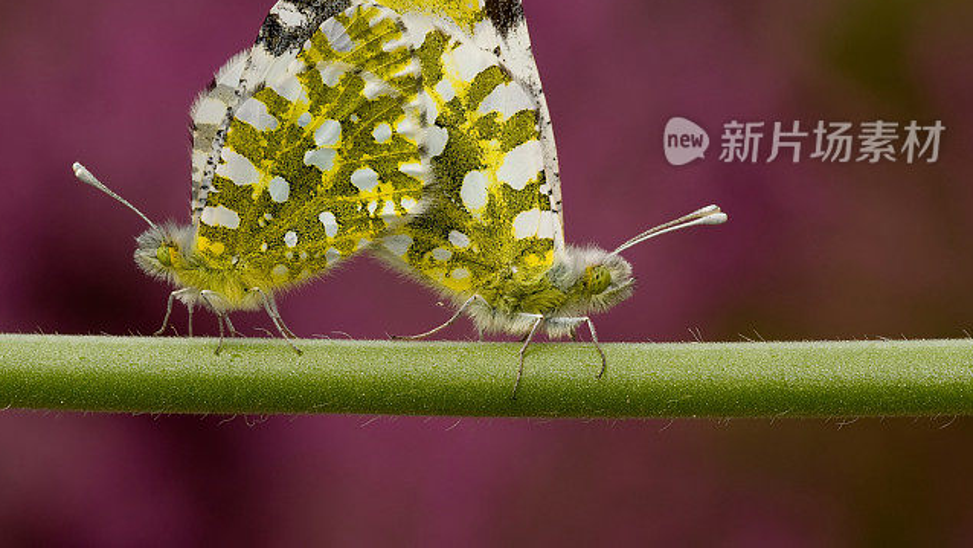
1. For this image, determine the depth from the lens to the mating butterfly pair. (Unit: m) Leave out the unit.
0.152
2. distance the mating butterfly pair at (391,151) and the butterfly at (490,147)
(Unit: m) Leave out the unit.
0.009
